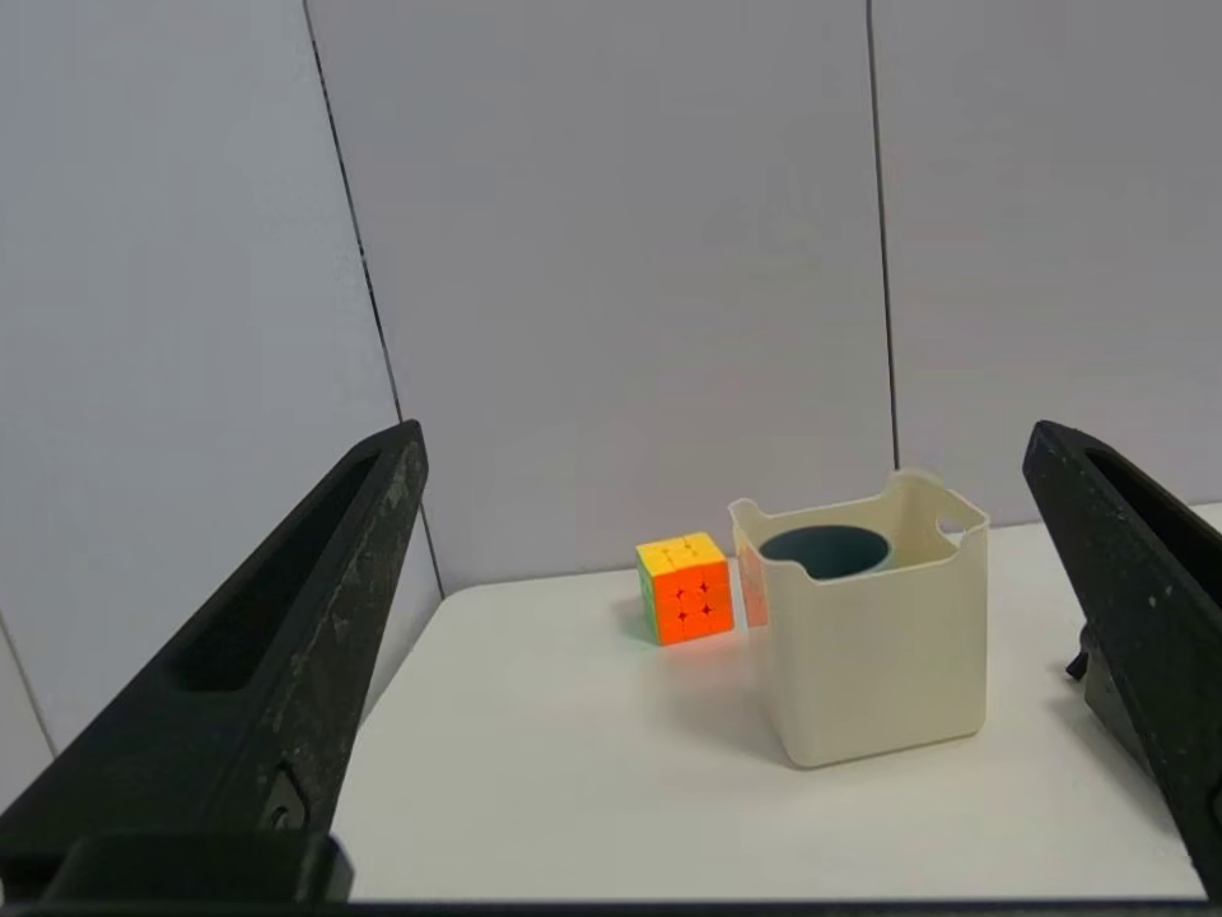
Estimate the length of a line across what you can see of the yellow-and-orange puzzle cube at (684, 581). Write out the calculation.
True size: about 7.3 cm
Edge pixels: (675, 538), (697, 637)
Apparent size = sqrt((697 - 675)^2 + (637 - 538)^2) = 101 px
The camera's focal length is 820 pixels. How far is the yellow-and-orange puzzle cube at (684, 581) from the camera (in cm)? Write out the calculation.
Depth = focal length * true size / apparent size = 820 * 7.3 / 101 = 59.3 cm
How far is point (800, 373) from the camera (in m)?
0.655
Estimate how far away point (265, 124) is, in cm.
51.6
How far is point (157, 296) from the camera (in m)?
0.399
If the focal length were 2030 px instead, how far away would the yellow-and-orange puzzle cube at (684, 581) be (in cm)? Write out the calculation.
Depth = focal length * true size / apparent size = 2030 * 7.3 / 101 = 146.7 cm
